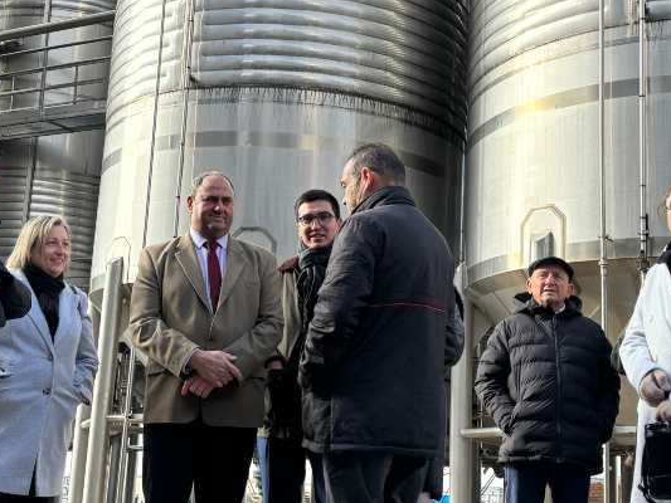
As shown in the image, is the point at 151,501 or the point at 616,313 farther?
the point at 616,313

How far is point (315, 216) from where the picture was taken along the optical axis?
4.69m

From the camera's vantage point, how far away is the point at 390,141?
10094 millimetres

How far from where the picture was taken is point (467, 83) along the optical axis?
395 inches

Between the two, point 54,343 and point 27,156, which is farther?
point 27,156

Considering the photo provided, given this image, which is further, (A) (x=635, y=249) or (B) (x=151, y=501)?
(A) (x=635, y=249)

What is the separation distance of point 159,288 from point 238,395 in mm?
581

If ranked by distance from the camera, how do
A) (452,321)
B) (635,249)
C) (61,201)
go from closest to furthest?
(452,321) → (635,249) → (61,201)

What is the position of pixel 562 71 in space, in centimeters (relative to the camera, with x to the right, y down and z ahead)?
(163, -130, 832)

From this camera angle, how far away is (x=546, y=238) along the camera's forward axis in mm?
8068

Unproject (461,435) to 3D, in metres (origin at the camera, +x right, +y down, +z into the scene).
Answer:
(0.97, 1.43, 8.82)

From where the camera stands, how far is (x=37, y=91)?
51.1ft

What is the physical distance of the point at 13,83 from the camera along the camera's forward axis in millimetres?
16414

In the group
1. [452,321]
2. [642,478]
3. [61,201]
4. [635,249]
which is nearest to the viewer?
[642,478]

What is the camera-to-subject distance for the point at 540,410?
5365 mm

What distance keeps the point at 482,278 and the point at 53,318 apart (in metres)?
4.59

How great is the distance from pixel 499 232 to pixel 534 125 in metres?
0.82

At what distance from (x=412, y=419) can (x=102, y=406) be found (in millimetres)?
7244

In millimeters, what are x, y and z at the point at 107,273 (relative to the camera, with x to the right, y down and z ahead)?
(-2063, 201, 10277)

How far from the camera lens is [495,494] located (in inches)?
1055

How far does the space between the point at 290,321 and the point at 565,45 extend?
175 inches

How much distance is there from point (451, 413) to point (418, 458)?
5624 millimetres

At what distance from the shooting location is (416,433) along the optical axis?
343 centimetres
